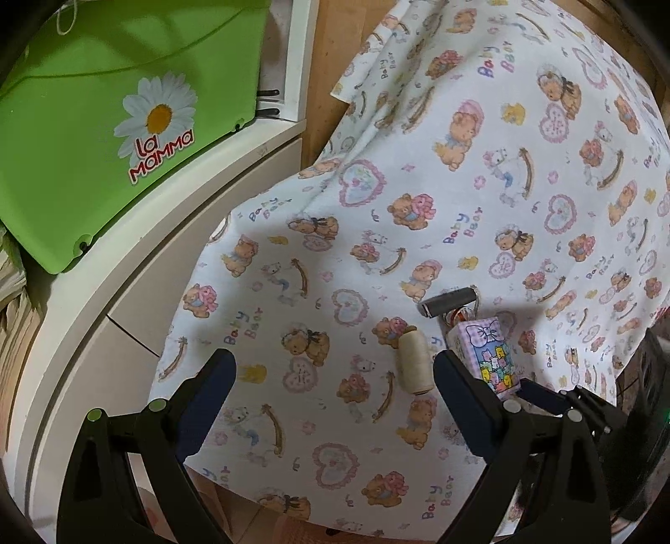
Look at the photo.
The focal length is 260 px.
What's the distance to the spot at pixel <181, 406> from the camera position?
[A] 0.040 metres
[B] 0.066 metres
[B] 0.066 metres
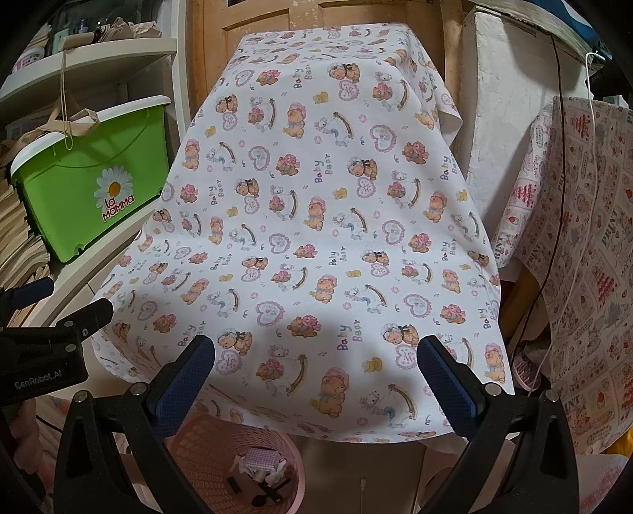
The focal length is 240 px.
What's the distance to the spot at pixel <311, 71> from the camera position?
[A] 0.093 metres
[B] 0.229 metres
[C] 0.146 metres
[B] 0.229 metres
